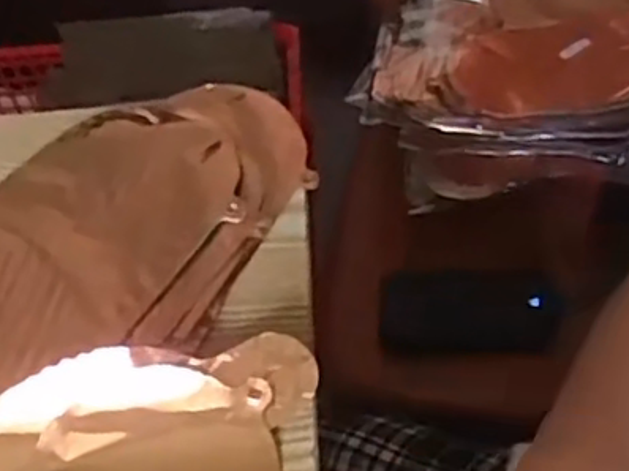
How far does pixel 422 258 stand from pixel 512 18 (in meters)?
0.29

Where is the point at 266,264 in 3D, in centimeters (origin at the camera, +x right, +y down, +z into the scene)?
(-2.4, 1.5, 48.1)

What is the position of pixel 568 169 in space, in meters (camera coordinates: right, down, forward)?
(0.236, -0.061, 0.839)

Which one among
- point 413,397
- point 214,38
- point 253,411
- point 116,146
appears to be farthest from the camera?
point 214,38

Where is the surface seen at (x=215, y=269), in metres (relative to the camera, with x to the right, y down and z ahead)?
(-0.051, 0.018, 0.486)

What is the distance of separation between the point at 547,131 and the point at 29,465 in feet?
1.91

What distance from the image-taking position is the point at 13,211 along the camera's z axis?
1.747ft

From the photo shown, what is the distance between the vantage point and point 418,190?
870 millimetres

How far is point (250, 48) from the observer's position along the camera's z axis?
990 mm

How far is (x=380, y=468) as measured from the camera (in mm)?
651

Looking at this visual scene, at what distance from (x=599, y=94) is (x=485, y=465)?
0.41 meters

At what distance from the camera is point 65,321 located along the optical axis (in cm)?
48.1

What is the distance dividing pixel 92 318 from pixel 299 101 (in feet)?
1.60

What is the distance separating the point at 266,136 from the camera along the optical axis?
0.55 meters

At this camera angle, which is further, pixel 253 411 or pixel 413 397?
pixel 413 397

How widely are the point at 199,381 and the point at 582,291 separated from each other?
49.6 cm

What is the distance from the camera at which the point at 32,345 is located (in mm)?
468

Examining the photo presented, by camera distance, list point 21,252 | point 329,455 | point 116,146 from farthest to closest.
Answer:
1. point 329,455
2. point 116,146
3. point 21,252

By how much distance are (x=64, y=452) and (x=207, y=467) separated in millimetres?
63

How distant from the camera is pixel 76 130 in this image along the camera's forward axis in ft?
1.83

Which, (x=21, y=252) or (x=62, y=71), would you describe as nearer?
(x=21, y=252)

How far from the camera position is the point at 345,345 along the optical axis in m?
0.83

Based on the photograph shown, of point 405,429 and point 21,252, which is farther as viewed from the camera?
point 405,429
